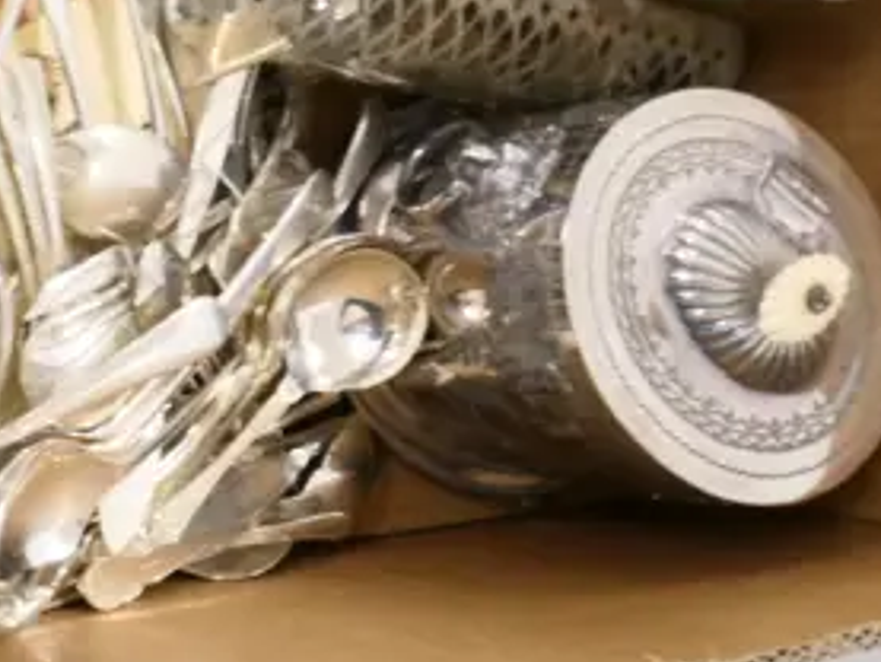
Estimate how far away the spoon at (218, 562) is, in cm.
77.1
